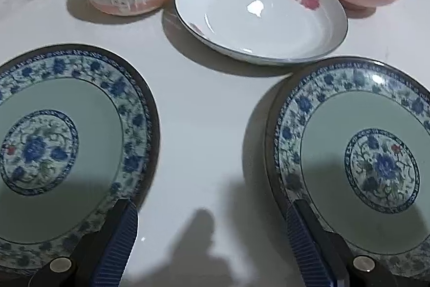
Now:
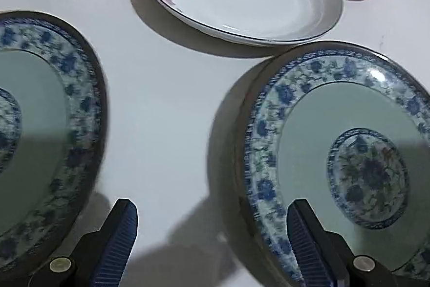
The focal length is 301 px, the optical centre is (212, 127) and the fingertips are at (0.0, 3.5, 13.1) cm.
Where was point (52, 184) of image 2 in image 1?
[112, 187]
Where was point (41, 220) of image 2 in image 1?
[102, 217]
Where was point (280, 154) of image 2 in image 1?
[303, 153]
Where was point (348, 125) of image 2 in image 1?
[360, 127]
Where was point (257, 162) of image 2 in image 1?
[285, 160]
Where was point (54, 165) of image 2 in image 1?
[112, 171]
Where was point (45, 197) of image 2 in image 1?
[105, 198]
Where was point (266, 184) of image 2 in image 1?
[294, 178]
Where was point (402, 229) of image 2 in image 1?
[416, 213]
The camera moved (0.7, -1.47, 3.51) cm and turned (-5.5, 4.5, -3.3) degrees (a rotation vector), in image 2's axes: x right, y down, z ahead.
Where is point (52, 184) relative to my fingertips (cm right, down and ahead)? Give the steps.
Same point in image 1: (112, 187)
Lens distortion: too large to triangulate
Depth by eye ≈ 15.0 cm
Right of the camera ≈ -9.0 cm
Down from the camera ≈ 3.2 cm
From the fingertips = (right, down, depth) - fingertips = (-9.0, 3.2, 15.0) - (0.0, 3.5, 13.1) = (-9.0, -0.3, 1.9) cm
Would closing now pinch that exact spot? no
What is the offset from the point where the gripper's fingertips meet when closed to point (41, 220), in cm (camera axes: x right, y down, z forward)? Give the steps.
Same point in image 1: (102, 217)
Lens distortion: too large to triangulate
Depth by eye ≈ 13.7 cm
Right of the camera ≈ -9.2 cm
Down from the camera ≈ 5.0 cm
From the fingertips = (right, down, depth) - fingertips = (-9.2, 5.0, 13.7) - (0.0, 3.5, 13.1) = (-9.2, 1.5, 0.6) cm
Would closing now pinch that exact spot? no
